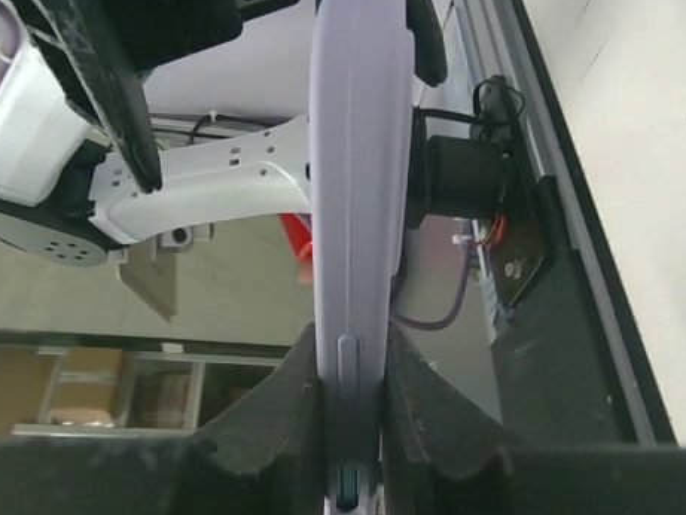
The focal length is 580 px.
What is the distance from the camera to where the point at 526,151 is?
0.428m

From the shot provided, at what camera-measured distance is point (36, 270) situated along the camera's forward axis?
9.762ft

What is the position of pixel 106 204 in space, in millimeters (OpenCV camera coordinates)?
(-176, -40, 432)

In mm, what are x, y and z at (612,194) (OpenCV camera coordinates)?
(152, -36, 318)

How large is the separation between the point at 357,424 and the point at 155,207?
1.206 ft

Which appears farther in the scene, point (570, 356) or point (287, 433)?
point (570, 356)

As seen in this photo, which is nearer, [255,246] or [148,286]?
[148,286]

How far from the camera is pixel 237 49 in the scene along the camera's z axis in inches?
28.42

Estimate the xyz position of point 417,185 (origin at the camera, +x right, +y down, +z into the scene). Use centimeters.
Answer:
(5.3, -5.3, 41.1)

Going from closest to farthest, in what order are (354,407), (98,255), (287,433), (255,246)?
(287,433)
(354,407)
(98,255)
(255,246)

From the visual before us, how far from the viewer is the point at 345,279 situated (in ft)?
0.291

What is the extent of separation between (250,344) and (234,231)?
2.206 feet

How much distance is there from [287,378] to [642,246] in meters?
0.252

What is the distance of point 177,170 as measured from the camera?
0.428m

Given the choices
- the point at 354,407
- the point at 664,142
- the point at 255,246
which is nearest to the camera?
the point at 354,407

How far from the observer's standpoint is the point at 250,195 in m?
0.423

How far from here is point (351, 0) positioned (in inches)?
2.91

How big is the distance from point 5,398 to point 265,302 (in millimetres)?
1313

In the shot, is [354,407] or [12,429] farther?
[12,429]

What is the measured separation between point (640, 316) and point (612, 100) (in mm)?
128

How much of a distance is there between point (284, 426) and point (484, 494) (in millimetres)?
46

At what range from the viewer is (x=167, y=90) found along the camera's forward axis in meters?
0.779

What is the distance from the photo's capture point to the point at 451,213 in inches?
17.40
